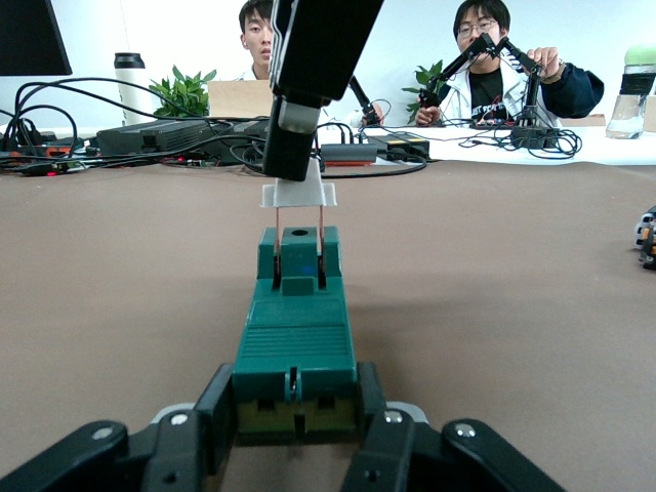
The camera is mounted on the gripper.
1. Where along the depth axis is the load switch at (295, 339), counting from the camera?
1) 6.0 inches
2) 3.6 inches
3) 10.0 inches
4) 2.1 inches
1
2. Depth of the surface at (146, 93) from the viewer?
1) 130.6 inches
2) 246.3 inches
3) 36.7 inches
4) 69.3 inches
3
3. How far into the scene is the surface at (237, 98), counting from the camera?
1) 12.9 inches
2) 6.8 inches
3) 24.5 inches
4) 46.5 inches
4
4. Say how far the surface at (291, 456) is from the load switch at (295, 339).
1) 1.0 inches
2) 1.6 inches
2
